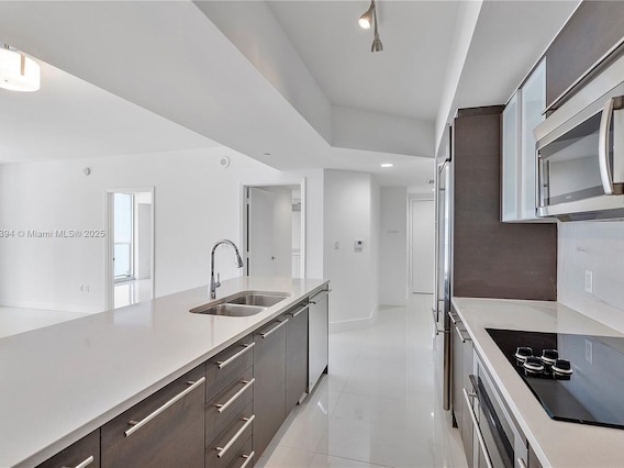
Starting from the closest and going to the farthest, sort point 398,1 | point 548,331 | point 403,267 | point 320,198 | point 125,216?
point 548,331 → point 398,1 → point 320,198 → point 403,267 → point 125,216

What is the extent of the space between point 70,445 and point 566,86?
6.50 feet

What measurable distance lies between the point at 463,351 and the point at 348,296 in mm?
3032

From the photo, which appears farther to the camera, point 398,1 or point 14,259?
point 14,259

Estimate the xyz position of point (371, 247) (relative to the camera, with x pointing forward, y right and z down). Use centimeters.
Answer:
(512, 93, 21)

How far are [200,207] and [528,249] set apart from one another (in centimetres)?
439

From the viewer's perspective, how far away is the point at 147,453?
3.45 ft

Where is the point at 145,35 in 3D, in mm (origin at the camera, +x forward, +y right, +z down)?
(1450, -726, -866)

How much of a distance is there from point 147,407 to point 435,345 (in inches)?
141

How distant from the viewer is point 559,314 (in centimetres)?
179

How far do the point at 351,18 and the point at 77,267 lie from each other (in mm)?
6044

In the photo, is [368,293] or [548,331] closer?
[548,331]

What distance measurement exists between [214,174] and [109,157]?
2.05 m

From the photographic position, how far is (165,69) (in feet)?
5.75

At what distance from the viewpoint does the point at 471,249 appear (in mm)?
2225

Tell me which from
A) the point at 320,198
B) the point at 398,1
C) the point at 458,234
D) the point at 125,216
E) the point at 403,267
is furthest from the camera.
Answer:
the point at 125,216

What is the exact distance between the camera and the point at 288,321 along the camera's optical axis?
89.0 inches

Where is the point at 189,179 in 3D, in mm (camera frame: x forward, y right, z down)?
(5212, -1923, -853)

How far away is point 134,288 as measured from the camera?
27.1ft

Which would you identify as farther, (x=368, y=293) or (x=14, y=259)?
(x=14, y=259)

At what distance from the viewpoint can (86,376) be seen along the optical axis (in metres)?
1.05

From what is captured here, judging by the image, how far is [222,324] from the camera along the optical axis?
1.67m

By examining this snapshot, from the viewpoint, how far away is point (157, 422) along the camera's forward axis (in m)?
1.09
